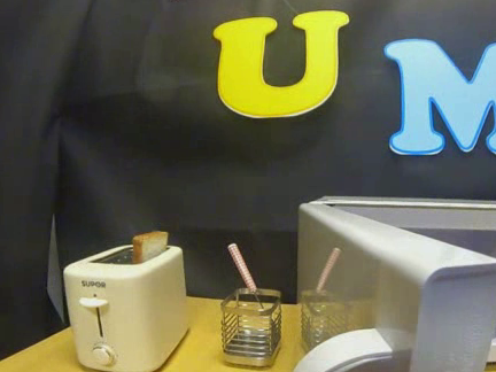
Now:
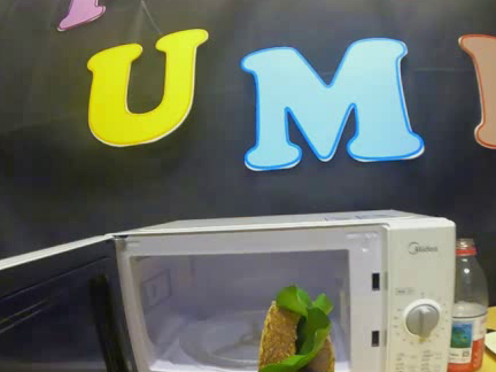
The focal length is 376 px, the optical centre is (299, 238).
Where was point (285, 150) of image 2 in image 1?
[429, 138]
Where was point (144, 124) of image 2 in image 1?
[283, 98]
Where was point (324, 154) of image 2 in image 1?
[465, 145]
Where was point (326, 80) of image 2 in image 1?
[467, 77]
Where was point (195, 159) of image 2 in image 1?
[333, 137]
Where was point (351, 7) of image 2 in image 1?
[482, 10]
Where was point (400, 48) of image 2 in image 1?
out of view
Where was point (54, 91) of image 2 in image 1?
[171, 57]
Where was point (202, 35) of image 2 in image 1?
[342, 17]
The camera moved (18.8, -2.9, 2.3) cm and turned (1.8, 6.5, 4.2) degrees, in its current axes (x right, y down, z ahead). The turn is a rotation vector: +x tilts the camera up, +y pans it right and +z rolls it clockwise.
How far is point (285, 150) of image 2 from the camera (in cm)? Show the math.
Match in image 1: (429, 138)
Lens distortion: too large to triangulate
Depth by eye ≈ 69.3 cm
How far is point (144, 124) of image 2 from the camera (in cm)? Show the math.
Match in image 1: (283, 98)
Lens distortion: too large to triangulate
Depth by eye ≈ 70.8 cm
